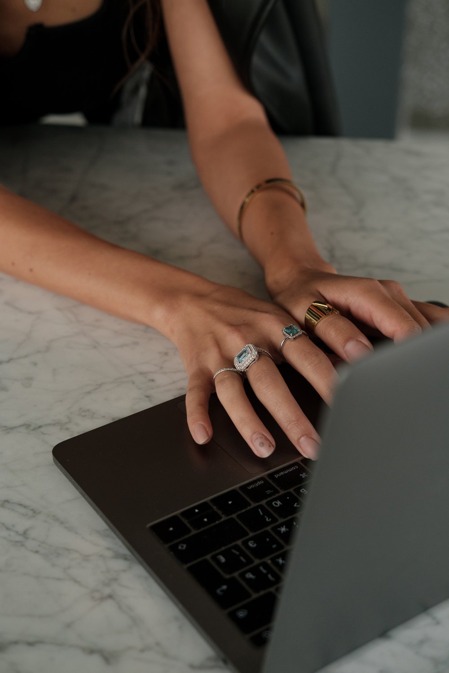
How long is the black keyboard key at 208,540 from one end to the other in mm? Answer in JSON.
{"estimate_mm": 41}
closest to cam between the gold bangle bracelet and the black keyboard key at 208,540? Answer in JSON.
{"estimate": "black keyboard key"}
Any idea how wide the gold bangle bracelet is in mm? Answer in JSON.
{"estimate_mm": 56}
